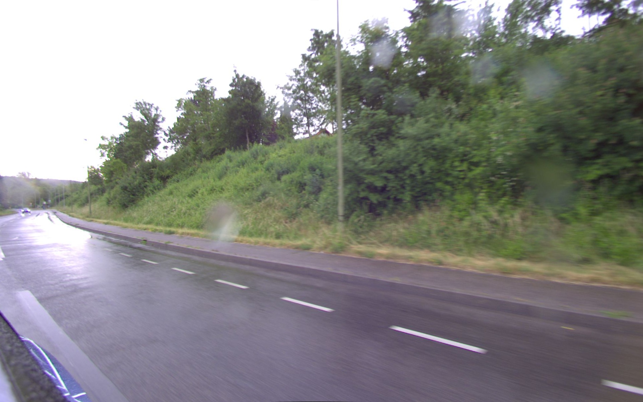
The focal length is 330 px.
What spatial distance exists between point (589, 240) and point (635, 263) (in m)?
0.73

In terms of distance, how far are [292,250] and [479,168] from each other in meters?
5.45

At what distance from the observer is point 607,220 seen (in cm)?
653

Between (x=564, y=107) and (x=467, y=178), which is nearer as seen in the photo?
(x=564, y=107)

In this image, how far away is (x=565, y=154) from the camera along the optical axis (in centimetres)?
707

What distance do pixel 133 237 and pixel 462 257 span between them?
1369 centimetres

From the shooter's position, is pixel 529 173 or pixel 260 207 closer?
pixel 529 173

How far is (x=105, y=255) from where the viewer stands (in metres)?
10.5

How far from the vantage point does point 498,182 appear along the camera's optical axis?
28.3 ft

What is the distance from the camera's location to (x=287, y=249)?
386 inches

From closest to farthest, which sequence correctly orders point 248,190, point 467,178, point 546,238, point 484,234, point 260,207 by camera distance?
point 546,238, point 484,234, point 467,178, point 260,207, point 248,190

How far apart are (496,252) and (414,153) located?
3.72 metres

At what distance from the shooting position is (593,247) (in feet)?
20.7

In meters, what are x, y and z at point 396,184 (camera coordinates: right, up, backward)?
(2.38, 0.46, -9.97)

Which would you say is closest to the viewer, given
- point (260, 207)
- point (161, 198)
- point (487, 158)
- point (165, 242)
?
point (487, 158)

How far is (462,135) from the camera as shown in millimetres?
9410

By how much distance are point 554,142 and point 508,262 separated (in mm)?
3254

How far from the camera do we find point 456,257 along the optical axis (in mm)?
7667

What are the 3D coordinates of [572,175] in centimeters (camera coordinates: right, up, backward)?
(560, 52, -729)

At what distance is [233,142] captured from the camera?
32920 millimetres

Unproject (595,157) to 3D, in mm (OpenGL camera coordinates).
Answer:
(5988, 884, -7157)

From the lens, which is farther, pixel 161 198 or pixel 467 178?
pixel 161 198

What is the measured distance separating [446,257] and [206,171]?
78.4 ft
